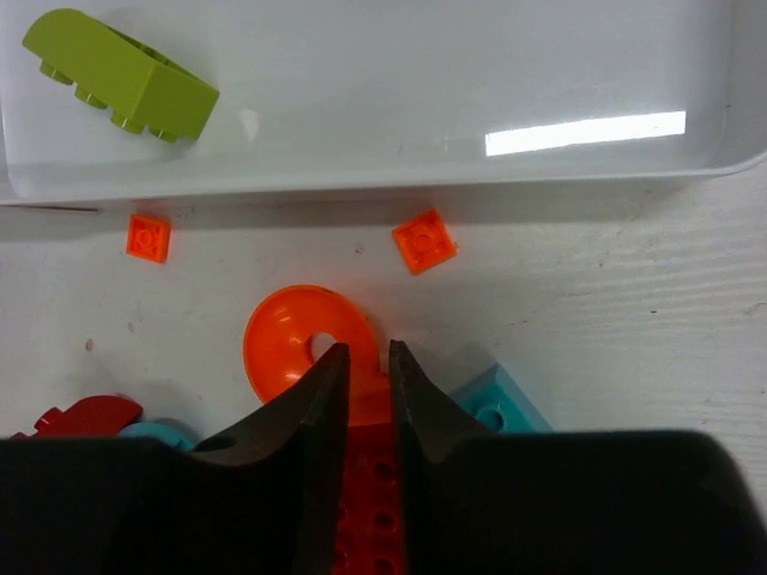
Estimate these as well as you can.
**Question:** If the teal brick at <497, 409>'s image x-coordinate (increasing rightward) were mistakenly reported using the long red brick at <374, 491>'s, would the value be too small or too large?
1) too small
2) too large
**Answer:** 1)

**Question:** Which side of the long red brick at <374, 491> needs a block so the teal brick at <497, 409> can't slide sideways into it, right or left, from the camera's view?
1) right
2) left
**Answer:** 1)

